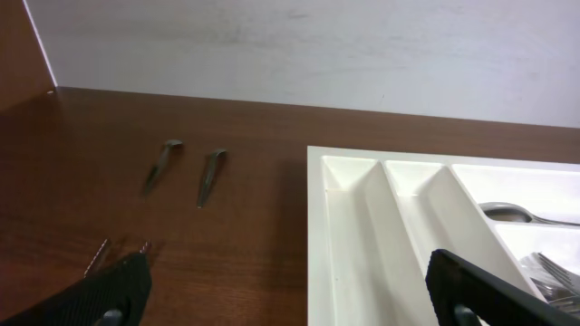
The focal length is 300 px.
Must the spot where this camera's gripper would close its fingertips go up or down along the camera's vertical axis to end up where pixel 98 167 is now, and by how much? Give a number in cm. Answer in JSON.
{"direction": "up", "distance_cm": 2.9}

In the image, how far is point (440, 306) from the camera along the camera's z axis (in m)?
0.088

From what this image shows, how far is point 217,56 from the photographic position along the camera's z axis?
58.2 cm

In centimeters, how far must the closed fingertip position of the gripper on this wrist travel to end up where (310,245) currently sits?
14.5

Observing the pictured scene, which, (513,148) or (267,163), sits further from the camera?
(513,148)

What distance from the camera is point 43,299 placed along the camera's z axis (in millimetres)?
244

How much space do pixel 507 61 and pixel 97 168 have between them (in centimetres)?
71.4

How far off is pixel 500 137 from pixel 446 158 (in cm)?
26.4

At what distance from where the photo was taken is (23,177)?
376 mm

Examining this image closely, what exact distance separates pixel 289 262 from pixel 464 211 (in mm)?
191

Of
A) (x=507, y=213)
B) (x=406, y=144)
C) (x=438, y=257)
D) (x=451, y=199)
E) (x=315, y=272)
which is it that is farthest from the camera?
(x=406, y=144)

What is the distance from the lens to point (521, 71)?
551mm

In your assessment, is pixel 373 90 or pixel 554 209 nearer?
pixel 554 209

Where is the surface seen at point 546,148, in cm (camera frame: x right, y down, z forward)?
(45.6, -2.8, 51.8)

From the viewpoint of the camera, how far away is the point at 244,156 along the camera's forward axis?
44.5cm

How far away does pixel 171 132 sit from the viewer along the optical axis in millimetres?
492

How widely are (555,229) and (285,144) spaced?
34.4cm

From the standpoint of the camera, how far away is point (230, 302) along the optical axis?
0.251 meters

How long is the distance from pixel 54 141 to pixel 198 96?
0.875 ft

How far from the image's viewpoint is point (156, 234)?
309 millimetres

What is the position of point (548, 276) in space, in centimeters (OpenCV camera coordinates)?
(25.2, 11.1, 28.6)

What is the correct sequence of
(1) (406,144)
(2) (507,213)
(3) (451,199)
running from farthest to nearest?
1. (1) (406,144)
2. (2) (507,213)
3. (3) (451,199)

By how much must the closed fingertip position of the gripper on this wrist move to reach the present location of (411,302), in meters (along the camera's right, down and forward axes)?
(0.100, 0.081, 0.145)

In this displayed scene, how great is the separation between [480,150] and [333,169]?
30.2 centimetres

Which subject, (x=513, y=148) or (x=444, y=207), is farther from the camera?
(x=513, y=148)

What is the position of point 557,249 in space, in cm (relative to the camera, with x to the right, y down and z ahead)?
(27.3, 8.8, 29.9)

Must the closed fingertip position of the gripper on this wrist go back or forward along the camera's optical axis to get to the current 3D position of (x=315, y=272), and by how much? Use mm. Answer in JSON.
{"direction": "forward", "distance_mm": 120}
